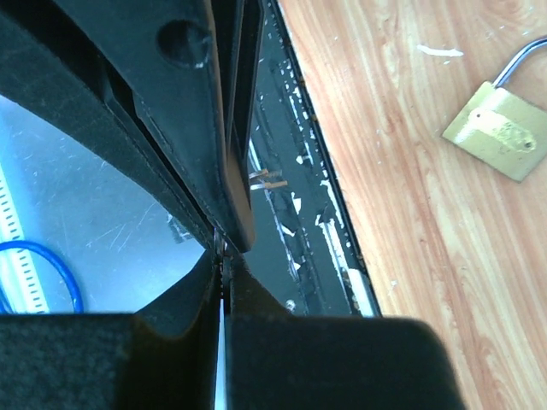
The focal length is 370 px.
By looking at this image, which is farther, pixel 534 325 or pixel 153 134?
pixel 534 325

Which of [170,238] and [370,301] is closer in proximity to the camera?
[370,301]

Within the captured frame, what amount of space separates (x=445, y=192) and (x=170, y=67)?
0.309 meters

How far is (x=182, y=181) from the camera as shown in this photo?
91 mm

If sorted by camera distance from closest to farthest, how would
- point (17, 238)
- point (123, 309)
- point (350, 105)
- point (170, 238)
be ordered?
point (350, 105) → point (170, 238) → point (123, 309) → point (17, 238)

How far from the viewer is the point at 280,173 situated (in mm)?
369

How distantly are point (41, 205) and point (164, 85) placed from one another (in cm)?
53.7

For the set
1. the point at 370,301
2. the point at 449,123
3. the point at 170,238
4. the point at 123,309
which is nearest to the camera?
the point at 449,123

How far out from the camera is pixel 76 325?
0.104 feet

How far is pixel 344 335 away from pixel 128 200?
1.465 ft

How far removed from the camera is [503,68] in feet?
0.965

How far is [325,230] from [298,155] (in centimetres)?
7.7

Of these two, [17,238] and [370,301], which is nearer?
[370,301]

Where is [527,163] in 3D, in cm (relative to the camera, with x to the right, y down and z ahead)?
(18.7, -3.1, 28.7)

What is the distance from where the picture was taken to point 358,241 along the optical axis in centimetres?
35.3

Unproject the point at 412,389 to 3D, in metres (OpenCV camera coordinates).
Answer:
(0.011, 0.015, 0.031)

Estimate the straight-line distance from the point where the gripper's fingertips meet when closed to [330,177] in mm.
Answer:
223

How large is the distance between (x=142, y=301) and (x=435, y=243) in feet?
1.133

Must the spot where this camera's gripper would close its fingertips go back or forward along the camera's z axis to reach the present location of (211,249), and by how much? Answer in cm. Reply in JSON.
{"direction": "back", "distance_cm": 2.5}

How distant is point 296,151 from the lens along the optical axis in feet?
1.185

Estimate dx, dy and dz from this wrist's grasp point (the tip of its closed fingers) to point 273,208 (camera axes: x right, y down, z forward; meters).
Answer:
(0.018, -0.015, 0.228)

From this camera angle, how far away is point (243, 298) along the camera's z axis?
0.087 meters

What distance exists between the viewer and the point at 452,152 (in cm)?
31.6

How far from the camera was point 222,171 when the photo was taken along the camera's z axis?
8.6 centimetres

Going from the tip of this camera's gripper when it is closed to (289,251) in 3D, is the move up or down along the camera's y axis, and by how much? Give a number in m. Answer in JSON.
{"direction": "down", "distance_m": 0.029}

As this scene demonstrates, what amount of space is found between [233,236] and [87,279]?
1.506ft

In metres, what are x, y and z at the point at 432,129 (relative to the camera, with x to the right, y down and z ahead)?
(0.132, -0.063, 0.318)
